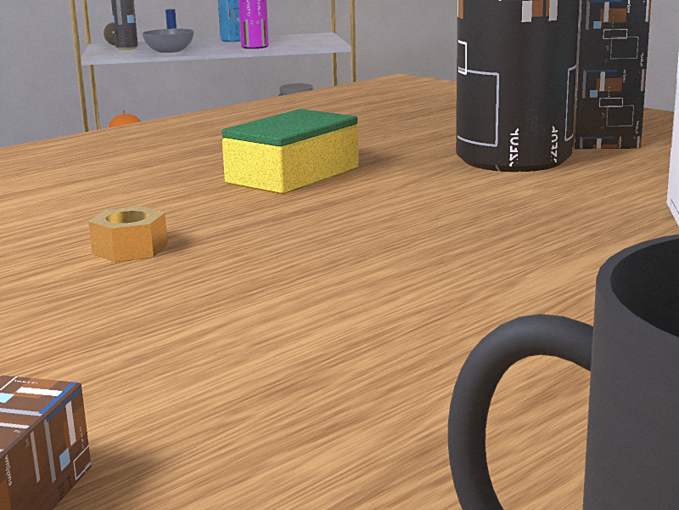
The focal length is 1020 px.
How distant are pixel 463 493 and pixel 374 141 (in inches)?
24.05

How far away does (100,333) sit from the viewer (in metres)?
0.488

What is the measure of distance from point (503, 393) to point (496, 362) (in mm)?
171

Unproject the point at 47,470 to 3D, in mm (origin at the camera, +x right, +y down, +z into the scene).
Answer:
(-97, 72, 340)

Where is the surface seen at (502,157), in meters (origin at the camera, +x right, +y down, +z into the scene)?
(0.119, -0.071, 0.743)

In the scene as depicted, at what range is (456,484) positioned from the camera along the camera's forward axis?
0.268 metres

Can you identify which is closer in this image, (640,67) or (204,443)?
(204,443)

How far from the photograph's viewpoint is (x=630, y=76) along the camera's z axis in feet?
2.591

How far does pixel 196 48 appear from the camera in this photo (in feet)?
7.974

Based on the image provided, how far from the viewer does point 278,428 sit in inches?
15.54

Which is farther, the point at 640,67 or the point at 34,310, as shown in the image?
the point at 640,67

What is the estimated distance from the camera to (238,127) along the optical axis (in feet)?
2.405

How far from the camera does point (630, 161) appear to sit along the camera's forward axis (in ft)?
2.531

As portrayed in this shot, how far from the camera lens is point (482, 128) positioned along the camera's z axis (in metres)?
0.744

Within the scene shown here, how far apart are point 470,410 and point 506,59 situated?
50.1cm

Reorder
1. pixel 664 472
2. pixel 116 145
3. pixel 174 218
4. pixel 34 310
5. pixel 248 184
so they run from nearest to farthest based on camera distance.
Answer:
pixel 664 472
pixel 34 310
pixel 174 218
pixel 248 184
pixel 116 145

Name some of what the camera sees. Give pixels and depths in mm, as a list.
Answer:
- nut (128, 234): 582 mm
- sponge (290, 150): 704 mm

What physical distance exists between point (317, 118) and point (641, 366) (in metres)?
0.568
